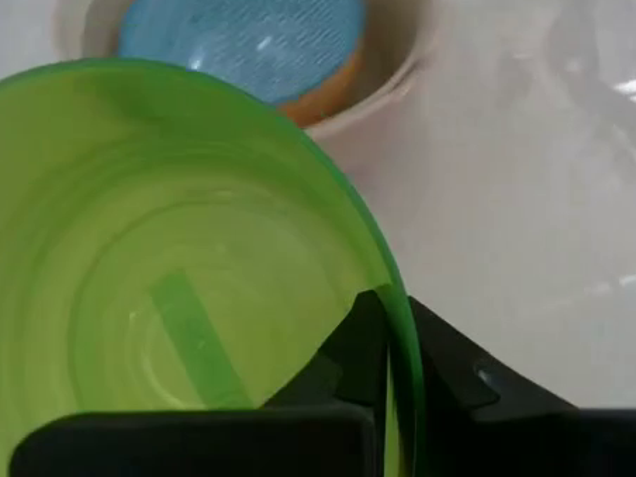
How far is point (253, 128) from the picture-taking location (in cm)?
12.0

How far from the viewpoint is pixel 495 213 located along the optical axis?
0.268m

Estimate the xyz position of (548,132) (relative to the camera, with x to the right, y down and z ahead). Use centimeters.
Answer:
(15.5, -7.1, 29.7)

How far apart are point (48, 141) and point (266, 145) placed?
0.208ft

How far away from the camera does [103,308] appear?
0.501 ft

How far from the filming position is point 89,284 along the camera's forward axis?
0.500ft

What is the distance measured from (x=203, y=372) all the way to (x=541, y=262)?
0.195 metres

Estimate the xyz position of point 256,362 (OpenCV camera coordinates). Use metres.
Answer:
(-0.019, 0.039, 0.145)

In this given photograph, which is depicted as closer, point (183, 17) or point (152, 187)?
point (152, 187)

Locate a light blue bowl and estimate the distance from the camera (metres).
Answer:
(245,33), 0.231 metres

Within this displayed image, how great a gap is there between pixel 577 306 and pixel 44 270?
246mm

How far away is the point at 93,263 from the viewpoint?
0.497 feet

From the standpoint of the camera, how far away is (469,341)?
0.080 meters

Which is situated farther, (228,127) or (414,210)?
(414,210)

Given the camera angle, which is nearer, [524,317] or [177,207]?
[177,207]

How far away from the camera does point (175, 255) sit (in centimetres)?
14.8

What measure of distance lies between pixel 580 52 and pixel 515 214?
0.163 m

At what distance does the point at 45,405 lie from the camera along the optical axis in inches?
5.82
